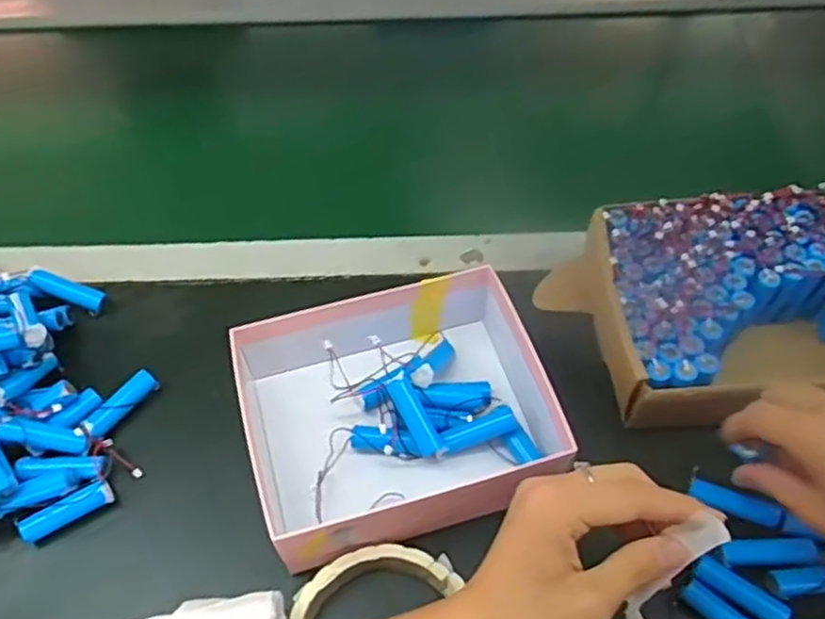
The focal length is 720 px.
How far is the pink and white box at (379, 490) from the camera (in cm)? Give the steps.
Opposite edges: (250, 463), (546, 371)
Real span ~ 18.4 cm
Apparent span = sqrt((546 - 250)**2 + (463 - 371)**2) = 310 px
Distance = focal length * real span / apparent span = 720 * 18.4 / 310 = 42.7 cm
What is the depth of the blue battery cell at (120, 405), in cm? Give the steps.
Opposite edges: (88, 435), (153, 374)
Real span ~ 5.6 cm
Apparent span = sqrt((153 - 88)**2 + (435 - 374)**2) = 89 px
Distance = focal length * real span / apparent span = 720 * 5.6 / 89 = 45.3 cm
